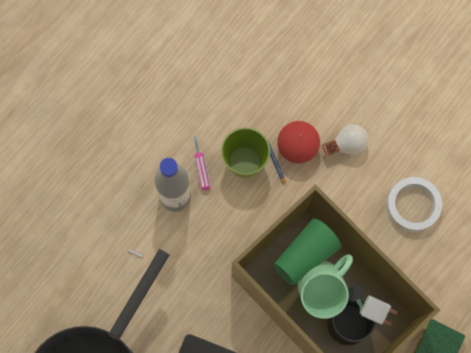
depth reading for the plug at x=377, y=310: 1.65 metres
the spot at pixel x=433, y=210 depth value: 1.81 metres
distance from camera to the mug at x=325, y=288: 1.69 metres
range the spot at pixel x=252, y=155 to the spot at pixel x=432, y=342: 0.48 metres
